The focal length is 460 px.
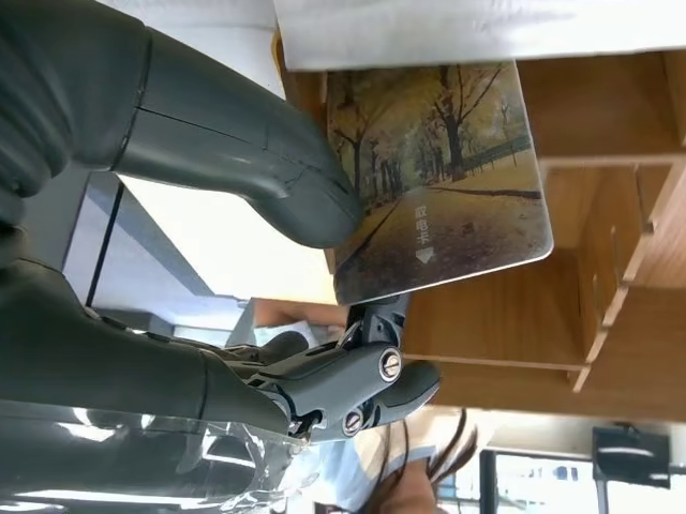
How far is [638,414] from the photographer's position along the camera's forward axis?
22.0cm

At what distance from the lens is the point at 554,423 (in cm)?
259.2

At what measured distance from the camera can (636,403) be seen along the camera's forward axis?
0.22m

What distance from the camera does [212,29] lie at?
15.4 cm

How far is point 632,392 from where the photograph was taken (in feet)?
0.73

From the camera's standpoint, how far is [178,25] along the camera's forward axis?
0.502ft

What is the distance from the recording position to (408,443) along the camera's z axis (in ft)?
2.46

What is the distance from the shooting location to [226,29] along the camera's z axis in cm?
15.4
